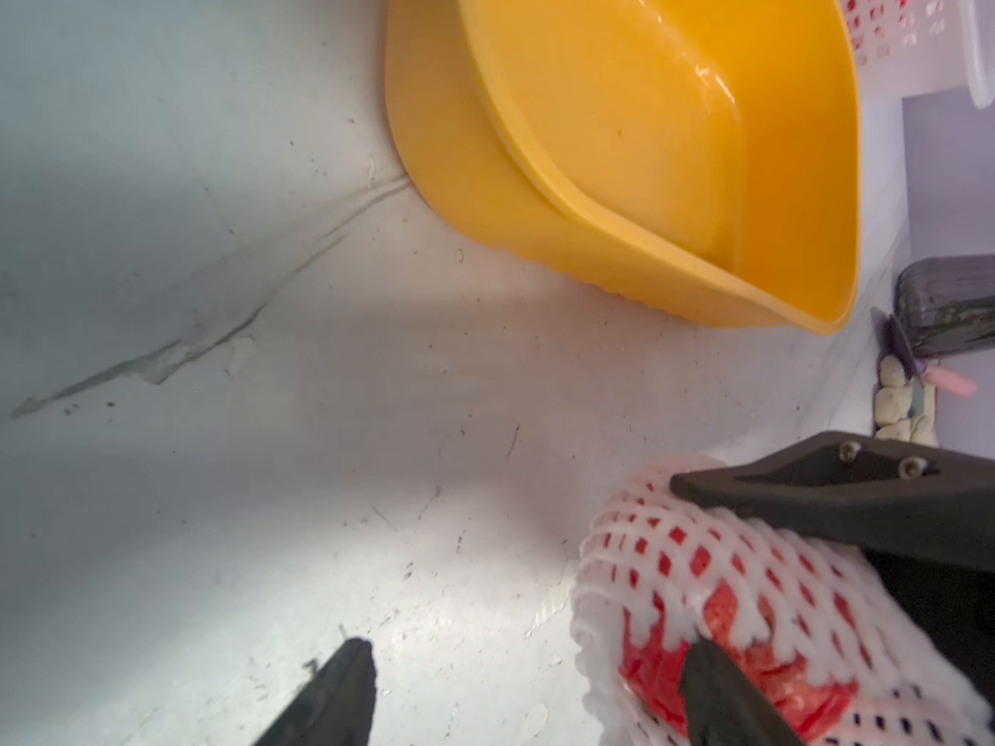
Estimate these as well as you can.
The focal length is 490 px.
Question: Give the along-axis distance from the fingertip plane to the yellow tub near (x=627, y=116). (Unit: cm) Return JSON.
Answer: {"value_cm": 20}

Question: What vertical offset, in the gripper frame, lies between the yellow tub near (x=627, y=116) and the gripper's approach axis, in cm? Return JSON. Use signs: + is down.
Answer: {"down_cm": -9}

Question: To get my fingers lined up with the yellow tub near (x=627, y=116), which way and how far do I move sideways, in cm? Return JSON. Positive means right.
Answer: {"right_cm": 4}

